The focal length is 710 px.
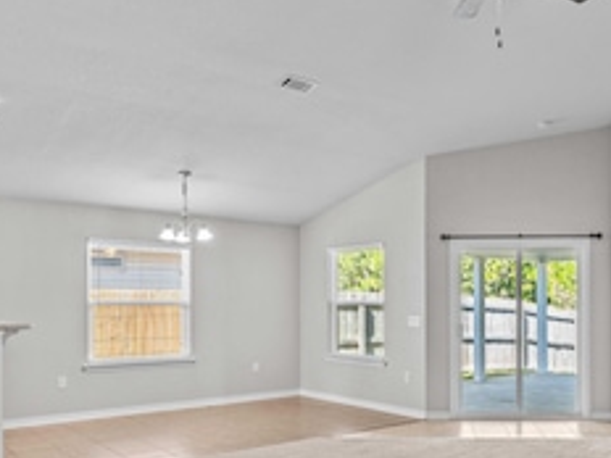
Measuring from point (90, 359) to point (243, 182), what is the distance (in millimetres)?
2585

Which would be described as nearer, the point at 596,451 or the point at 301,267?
the point at 596,451

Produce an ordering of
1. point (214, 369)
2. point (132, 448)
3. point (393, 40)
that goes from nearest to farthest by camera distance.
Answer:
1. point (393, 40)
2. point (132, 448)
3. point (214, 369)

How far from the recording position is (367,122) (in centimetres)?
651

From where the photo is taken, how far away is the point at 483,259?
773 cm

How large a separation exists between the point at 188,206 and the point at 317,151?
7.03 ft

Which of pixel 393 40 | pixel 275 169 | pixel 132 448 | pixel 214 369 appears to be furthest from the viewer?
pixel 214 369

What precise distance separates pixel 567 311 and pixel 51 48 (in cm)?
588

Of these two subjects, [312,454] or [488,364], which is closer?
[312,454]

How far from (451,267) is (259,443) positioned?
2733mm

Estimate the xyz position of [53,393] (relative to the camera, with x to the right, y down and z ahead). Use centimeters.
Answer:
(-257, 178, 794)

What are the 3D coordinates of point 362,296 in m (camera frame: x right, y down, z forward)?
(0.74, 0.85, 8.67)

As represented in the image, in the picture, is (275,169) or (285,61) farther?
(275,169)

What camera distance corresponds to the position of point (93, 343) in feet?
27.2

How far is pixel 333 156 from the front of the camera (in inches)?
289

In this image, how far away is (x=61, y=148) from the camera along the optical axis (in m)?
6.68

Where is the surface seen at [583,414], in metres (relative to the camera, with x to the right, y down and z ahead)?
(2.89, 1.93, 6.85)

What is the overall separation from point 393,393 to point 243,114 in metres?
3.60

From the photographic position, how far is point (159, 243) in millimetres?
8750

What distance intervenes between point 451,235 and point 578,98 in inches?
76.6

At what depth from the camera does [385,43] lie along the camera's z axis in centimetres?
501

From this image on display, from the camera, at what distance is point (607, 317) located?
22.7 feet

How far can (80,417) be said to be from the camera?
26.2 feet
